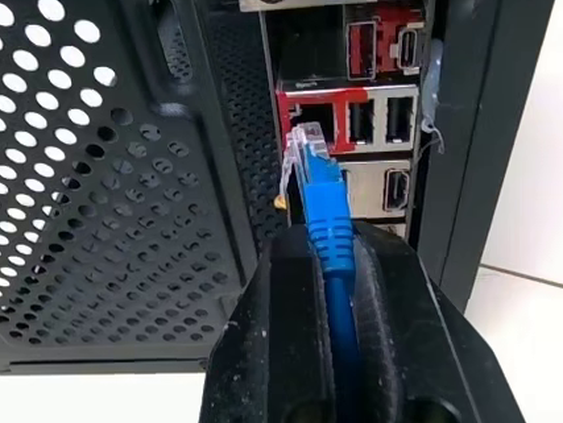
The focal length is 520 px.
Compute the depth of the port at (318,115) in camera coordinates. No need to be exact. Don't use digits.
Twelve centimetres
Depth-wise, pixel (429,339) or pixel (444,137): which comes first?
Pixel (429,339)
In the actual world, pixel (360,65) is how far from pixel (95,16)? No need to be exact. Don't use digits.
Five centimetres
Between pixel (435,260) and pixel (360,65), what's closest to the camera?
Pixel (360,65)
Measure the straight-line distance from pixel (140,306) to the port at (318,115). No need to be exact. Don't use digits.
Nine centimetres
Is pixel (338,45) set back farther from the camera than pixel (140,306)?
No
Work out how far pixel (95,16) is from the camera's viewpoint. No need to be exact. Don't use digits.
Ten centimetres
